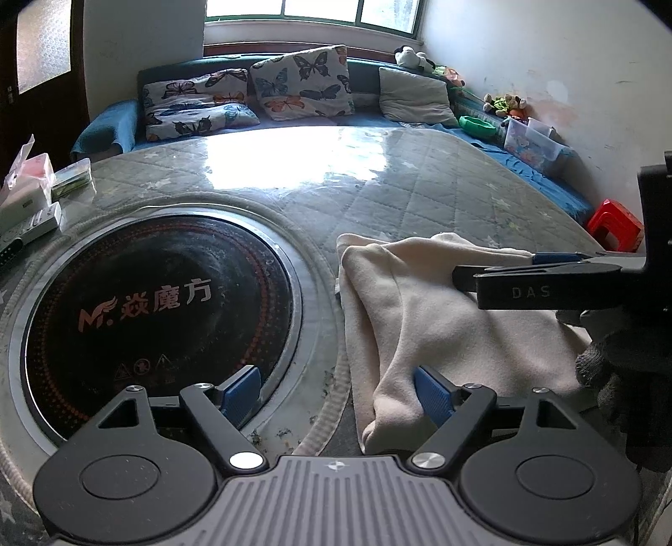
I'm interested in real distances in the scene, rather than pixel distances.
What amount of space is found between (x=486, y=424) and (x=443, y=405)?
0.084 ft

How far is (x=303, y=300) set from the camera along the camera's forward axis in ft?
0.686

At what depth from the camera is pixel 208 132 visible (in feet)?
3.899

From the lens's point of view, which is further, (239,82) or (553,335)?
(239,82)

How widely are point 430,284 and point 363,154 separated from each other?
278 millimetres

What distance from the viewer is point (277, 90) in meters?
1.366

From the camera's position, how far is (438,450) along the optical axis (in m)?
0.063

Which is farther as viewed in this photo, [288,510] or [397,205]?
[397,205]

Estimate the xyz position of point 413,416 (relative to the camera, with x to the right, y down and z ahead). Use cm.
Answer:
(3.4, 5.6, 13.4)

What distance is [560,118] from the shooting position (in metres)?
1.224

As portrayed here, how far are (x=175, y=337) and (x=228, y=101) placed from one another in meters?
1.553

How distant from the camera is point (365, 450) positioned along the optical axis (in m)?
0.134

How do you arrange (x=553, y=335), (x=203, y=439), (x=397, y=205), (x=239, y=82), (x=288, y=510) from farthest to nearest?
(x=239, y=82) > (x=397, y=205) > (x=553, y=335) > (x=203, y=439) > (x=288, y=510)

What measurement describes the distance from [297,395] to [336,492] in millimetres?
113

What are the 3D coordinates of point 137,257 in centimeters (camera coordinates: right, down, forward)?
(-17.1, -3.2, 22.1)

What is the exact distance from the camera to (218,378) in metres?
0.163

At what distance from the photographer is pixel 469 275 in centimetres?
21.7
